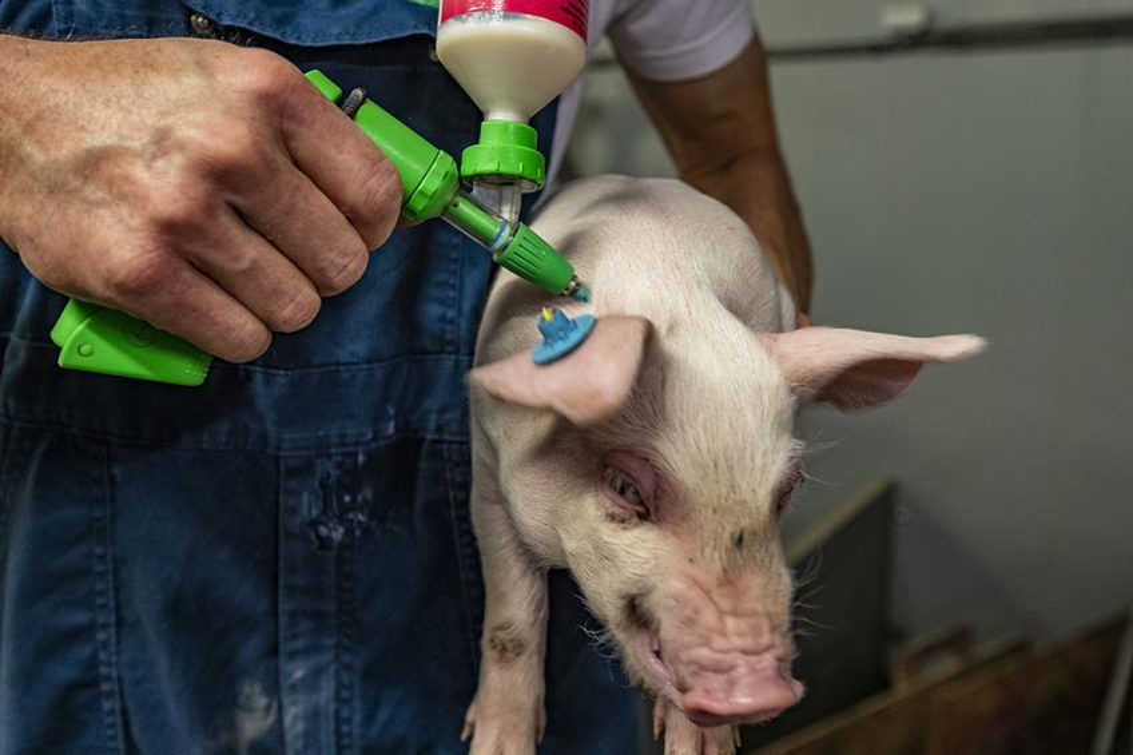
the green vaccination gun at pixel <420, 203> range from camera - 514 millimetres.
